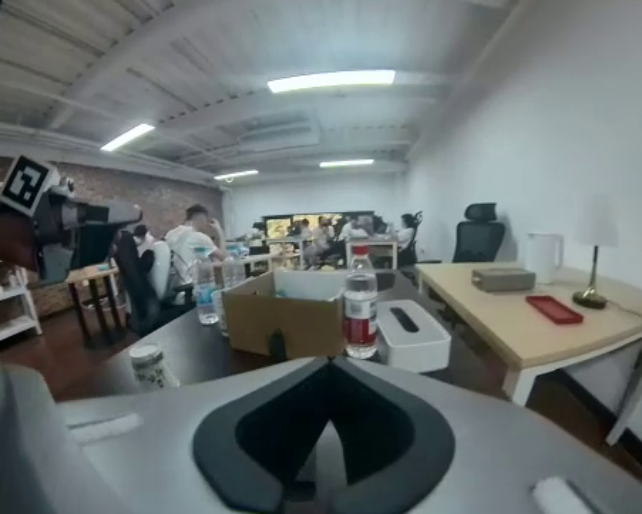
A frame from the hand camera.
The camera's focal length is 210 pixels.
* **the point at (x=451, y=271) camera distance:** 0.992 m
* **range to the point at (x=464, y=184):** 2.014 m
* **farther object (the point at (x=439, y=255) | the point at (x=150, y=368)):** The point at (x=439, y=255)
* **closer one (the point at (x=164, y=329), the point at (x=382, y=331)):** The point at (x=382, y=331)
* **3D distance between the point at (x=439, y=255) and the point at (x=150, y=368):** 3.295 m
* **the point at (x=197, y=379) distance from lens:** 0.336 m
* **straight-line distance the point at (x=382, y=331) to the point at (x=197, y=379):** 0.353 m
* **d(the point at (x=164, y=329), the point at (x=464, y=184)):** 2.711 m
